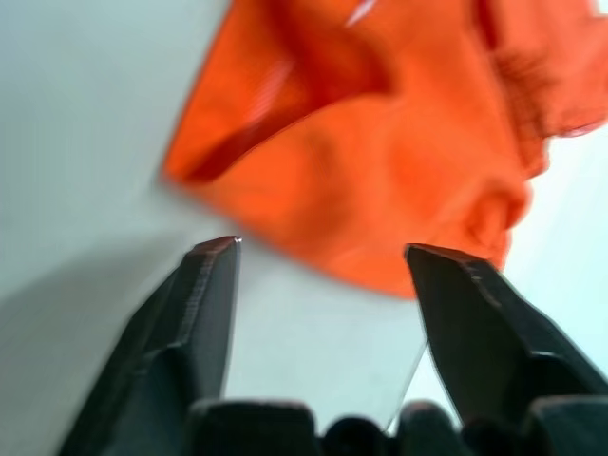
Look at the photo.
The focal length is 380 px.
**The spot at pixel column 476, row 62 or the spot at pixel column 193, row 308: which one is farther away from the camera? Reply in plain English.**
The spot at pixel column 476, row 62.

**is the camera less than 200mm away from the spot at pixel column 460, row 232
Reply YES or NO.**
NO

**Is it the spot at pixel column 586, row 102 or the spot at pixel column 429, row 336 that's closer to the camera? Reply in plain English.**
Closer: the spot at pixel column 429, row 336

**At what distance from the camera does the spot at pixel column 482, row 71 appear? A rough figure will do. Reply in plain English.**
The depth is 177mm.

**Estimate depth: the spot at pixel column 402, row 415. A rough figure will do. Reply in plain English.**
The camera is 64mm from the spot at pixel column 402, row 415.

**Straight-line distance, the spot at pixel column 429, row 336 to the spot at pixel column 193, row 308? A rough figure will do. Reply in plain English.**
Best guess: 60mm.

